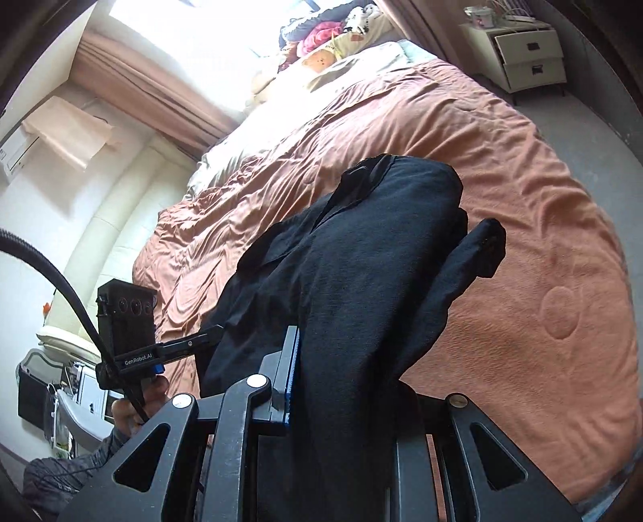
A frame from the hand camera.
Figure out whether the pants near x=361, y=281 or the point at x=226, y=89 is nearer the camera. pants near x=361, y=281
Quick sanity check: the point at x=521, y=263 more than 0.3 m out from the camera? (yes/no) no
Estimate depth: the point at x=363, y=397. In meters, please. 0.079
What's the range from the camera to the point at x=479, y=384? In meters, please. 0.172
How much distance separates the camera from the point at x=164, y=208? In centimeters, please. 146.8
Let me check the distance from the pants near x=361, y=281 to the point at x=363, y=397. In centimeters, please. 4.6
